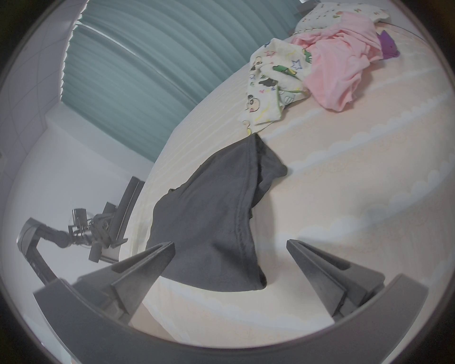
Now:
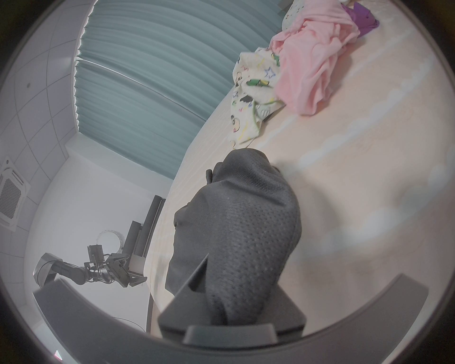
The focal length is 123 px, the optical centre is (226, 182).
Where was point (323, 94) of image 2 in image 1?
[352, 97]
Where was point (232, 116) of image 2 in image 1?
[251, 96]
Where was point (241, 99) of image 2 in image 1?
[260, 82]
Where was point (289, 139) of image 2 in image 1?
[316, 128]
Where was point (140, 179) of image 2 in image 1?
[119, 158]
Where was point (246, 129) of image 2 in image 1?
[266, 111]
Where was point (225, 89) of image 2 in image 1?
[224, 76]
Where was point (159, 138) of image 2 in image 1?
[145, 116]
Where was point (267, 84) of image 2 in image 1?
[294, 74]
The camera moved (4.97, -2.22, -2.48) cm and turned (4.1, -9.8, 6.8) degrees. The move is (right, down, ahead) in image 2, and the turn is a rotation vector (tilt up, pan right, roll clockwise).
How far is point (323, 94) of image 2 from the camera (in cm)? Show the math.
In image 1: (352, 97)
Lens distortion: too large to triangulate
Depth ≈ 9.7 cm
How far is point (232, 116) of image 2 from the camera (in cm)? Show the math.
In image 1: (251, 96)
Lens distortion: too large to triangulate
Depth ≈ 22.9 cm
